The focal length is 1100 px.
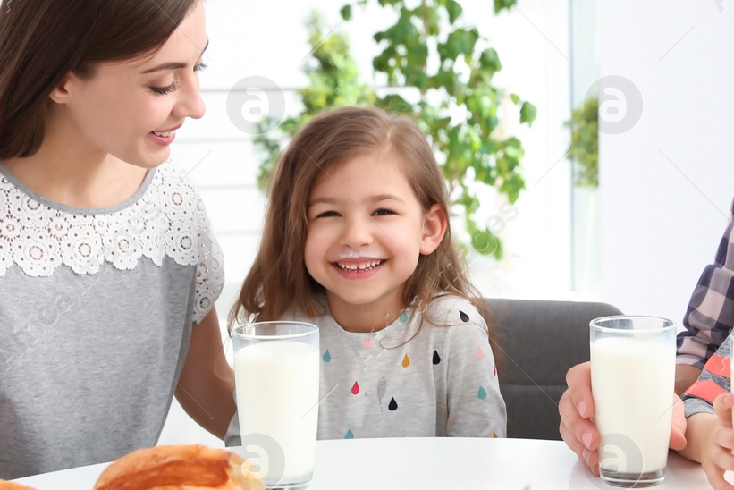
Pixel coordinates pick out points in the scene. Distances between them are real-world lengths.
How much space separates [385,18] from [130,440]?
479 centimetres

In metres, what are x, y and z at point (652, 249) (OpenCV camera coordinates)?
(0.96, 0.02, 3.64)

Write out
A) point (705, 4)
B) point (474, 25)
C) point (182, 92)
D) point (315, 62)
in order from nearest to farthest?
point (182, 92), point (705, 4), point (474, 25), point (315, 62)

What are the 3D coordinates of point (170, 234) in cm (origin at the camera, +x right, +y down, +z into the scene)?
(-31, -2, 179)

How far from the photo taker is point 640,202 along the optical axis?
3720 mm

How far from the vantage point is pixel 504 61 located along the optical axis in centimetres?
567

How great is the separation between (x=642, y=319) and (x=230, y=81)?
16.5 feet

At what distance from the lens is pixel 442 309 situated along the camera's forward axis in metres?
1.77

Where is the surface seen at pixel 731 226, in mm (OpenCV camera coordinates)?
(593, -30, 1760)

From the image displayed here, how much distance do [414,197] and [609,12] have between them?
7.71ft

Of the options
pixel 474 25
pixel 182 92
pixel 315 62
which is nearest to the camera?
pixel 182 92

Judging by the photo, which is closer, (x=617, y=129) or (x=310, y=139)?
(x=310, y=139)

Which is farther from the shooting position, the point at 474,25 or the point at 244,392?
the point at 474,25

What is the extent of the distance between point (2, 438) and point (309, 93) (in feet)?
11.0

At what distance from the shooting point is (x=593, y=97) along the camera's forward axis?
4.53m

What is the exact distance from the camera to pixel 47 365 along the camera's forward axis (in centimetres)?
167

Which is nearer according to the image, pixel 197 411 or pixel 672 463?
pixel 672 463

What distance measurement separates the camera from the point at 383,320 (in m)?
1.78

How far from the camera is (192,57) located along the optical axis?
1.64 m

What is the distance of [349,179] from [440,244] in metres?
0.24

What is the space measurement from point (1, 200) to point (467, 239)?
3135 mm

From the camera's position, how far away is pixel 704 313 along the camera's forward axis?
172cm

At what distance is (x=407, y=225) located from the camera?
5.60 feet
